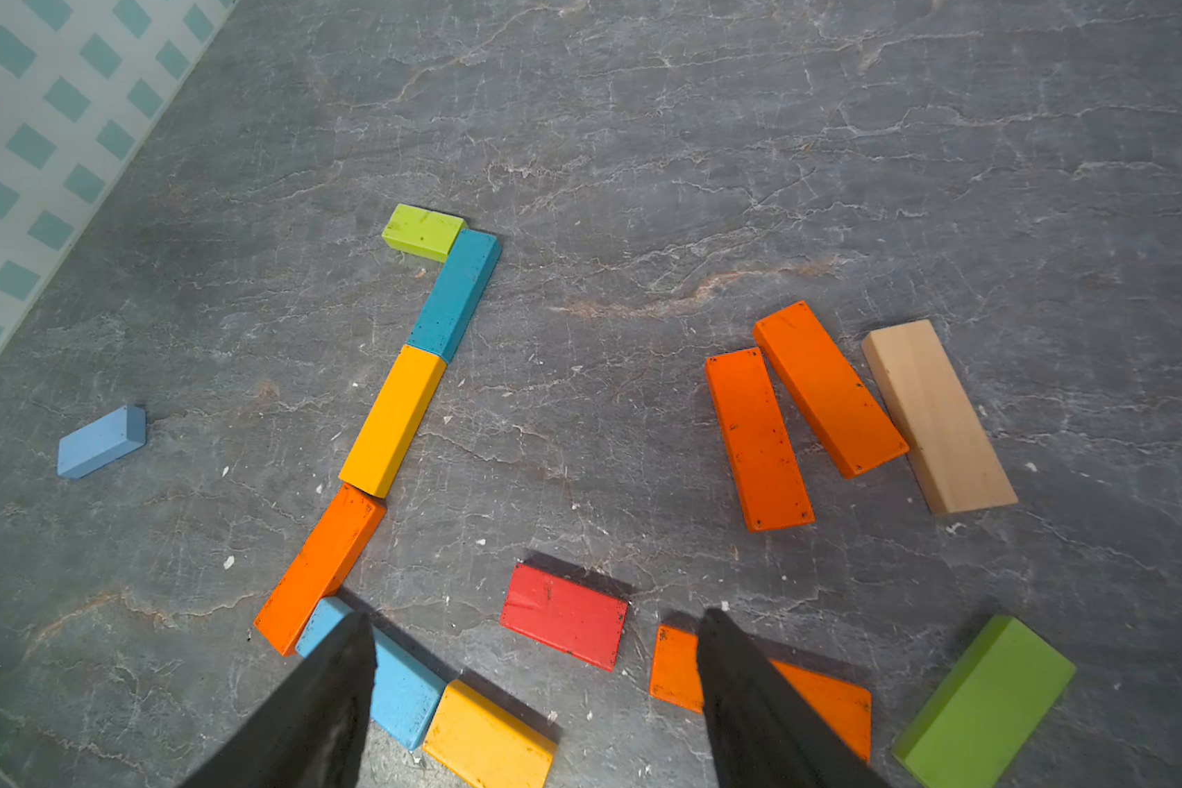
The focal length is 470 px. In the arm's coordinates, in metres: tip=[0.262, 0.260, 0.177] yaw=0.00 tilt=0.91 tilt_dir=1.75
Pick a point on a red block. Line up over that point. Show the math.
Red block: at (554, 611)
Where the gripper would land: (608, 626)
Error right in the picture: about -0.026 m
Error up in the picture: about 0.007 m
Picture right, in the arm's axes = (cos(yaw), sin(yaw)) = (cos(0.00), sin(0.00)) = (1.000, 0.000)
Picture up, in the arm's axes = (-sin(yaw), cos(yaw)) = (0.000, 1.000)
Move = error right * picture right + error up * picture up = -0.026 * (1.000, 0.000) + 0.007 * (0.000, 1.000) = (-0.026, 0.007) m
New position = tip + move = (0.262, 0.260) + (-0.026, 0.007) = (0.236, 0.267) m
Distance to move = sqrt((-0.026)^2 + 0.007^2) = 0.027 m
Already lined up (within 0.02 m)? 0.027 >= 0.02, so no
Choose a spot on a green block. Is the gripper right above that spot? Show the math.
Green block: at (966, 735)
Where the gripper would land: (608, 626)
Error right in the picture: about 0.144 m
Error up in the picture: about -0.035 m
Picture right, in the arm's axes = (cos(yaw), sin(yaw)) = (cos(0.00), sin(0.00)) = (1.000, 0.000)
Picture up, in the arm's axes = (-sin(yaw), cos(yaw)) = (0.000, 1.000)
Move = error right * picture right + error up * picture up = 0.144 * (1.000, 0.000) + (-0.035) * (0.000, 1.000) = (0.144, -0.035) m
New position = tip + move = (0.262, 0.260) + (0.144, -0.035) = (0.406, 0.225) m
Distance to move = sqrt(0.144^2 + (-0.035)^2) = 0.148 m
Lined up (within 0.02 m)? 0.148 >= 0.02, so no
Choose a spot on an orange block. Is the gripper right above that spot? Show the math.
Orange block: at (350, 518)
Where the gripper would land: (608, 626)
Error right in the picture: about -0.151 m
Error up in the picture: about 0.053 m
Picture right, in the arm's axes = (cos(yaw), sin(yaw)) = (cos(0.00), sin(0.00)) = (1.000, 0.000)
Picture up, in the arm's axes = (-sin(yaw), cos(yaw)) = (0.000, 1.000)
Move = error right * picture right + error up * picture up = -0.151 * (1.000, 0.000) + 0.053 * (0.000, 1.000) = (-0.151, 0.053) m
New position = tip + move = (0.262, 0.260) + (-0.151, 0.053) = (0.111, 0.313) m
Distance to move = sqrt((-0.151)^2 + 0.053^2) = 0.160 m
Lined up (within 0.02 m)? 0.160 >= 0.02, so no
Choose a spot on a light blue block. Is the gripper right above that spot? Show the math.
Light blue block: at (110, 437)
Where the gripper would land: (608, 626)
Error right in the picture: about -0.361 m
Error up in the picture: about 0.112 m
Picture right, in the arm's axes = (cos(yaw), sin(yaw)) = (cos(0.00), sin(0.00)) = (1.000, 0.000)
Picture up, in the arm's axes = (-sin(yaw), cos(yaw)) = (0.000, 1.000)
Move = error right * picture right + error up * picture up = -0.361 * (1.000, 0.000) + 0.112 * (0.000, 1.000) = (-0.361, 0.112) m
New position = tip + move = (0.262, 0.260) + (-0.361, 0.112) = (-0.099, 0.372) m
Distance to move = sqrt((-0.361)^2 + 0.112^2) = 0.378 m
Lined up (within 0.02 m)? 0.378 >= 0.02, so no
